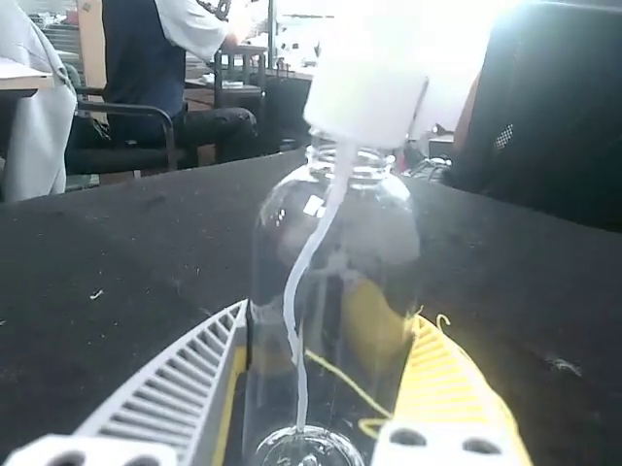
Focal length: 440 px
camera to the point at <17, 107> distance pls
Use centimetres. No need to be exact. Digits only.

120

What distance is the chair at <146, 153> from the camera at? Use centimetres. No need to be exact. Digits only.

169

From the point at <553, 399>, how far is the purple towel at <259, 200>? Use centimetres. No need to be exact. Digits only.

not in this picture

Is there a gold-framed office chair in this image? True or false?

false

